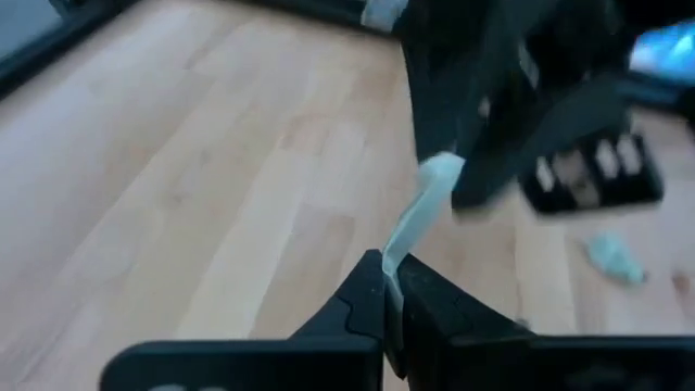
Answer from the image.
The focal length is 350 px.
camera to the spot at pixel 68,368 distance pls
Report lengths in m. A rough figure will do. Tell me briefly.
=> About 0.21m from the camera.
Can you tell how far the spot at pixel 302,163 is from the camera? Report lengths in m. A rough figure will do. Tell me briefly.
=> Depth: 0.33m.
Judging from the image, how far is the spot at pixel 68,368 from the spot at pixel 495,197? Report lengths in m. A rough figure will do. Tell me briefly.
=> Roughly 0.26m in a straight line.
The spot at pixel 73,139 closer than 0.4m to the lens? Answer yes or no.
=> yes
